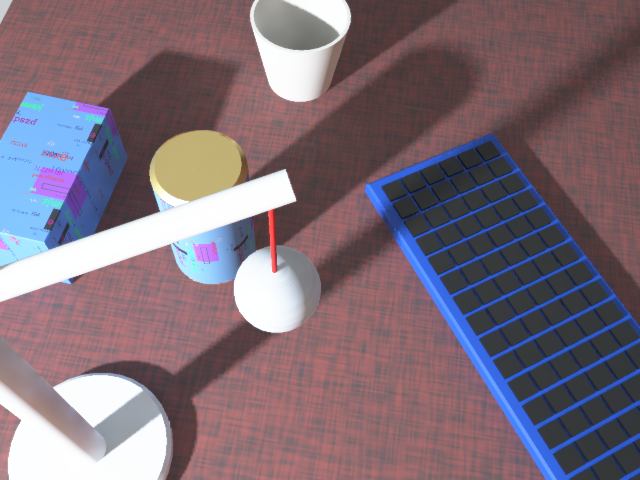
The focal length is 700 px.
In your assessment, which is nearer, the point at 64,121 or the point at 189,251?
the point at 189,251

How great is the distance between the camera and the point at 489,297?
546mm

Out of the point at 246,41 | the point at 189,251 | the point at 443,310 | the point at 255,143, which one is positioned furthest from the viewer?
the point at 246,41

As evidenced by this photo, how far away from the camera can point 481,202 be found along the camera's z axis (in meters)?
0.59

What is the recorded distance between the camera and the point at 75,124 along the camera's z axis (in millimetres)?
549

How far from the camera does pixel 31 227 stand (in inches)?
19.82

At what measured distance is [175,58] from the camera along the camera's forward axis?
0.68 m

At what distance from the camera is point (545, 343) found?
20.85 inches

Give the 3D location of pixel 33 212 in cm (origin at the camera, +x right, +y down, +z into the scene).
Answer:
(-20.8, -2.0, 51.0)

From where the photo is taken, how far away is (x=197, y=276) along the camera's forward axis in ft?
1.80

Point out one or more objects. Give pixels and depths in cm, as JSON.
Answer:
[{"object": "can", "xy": [196, 177], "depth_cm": 46.6}, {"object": "box", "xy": [55, 174], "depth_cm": 52.6}]

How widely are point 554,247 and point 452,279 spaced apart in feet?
0.31

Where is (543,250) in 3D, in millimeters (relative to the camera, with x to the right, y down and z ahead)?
(182, 9, 570)

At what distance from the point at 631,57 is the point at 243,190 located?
1.888 feet

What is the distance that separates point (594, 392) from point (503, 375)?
0.219 feet

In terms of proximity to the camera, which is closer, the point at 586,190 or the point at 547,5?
the point at 586,190

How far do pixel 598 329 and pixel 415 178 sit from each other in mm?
189

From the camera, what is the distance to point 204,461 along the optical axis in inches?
19.53
